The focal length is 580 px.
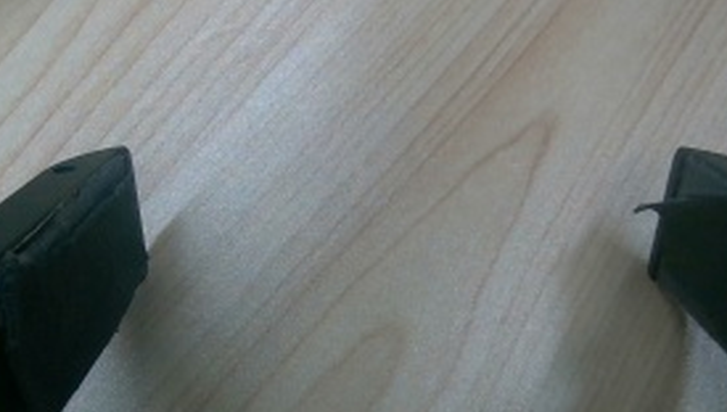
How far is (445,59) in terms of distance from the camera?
4.50 inches

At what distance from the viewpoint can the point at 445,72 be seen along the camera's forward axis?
0.371 ft

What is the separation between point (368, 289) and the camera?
0.319ft

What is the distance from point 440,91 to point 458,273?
3.6 centimetres

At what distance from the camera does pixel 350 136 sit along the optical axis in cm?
10.8

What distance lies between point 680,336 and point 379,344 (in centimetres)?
5.0

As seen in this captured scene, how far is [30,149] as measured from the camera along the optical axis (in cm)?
10.5

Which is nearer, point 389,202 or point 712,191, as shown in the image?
point 712,191

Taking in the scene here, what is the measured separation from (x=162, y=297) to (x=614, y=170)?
8.4 cm

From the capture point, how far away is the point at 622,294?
0.10m

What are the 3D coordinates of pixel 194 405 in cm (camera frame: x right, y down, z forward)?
(-2.6, 3.1, 9.0)

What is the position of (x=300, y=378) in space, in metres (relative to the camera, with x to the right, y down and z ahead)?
(-0.010, 0.027, 0.092)

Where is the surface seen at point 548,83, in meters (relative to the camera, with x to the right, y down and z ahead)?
(0.036, -0.024, 0.113)

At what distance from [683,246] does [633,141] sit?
0.03 metres

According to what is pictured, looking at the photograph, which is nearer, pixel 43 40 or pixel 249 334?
pixel 249 334

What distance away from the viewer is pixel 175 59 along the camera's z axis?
0.372ft

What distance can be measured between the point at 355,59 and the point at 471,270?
1.87 inches

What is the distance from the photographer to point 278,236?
100 mm

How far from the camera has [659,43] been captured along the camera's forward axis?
0.383 ft

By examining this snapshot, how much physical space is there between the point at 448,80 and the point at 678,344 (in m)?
0.06

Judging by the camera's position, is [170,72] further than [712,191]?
Yes
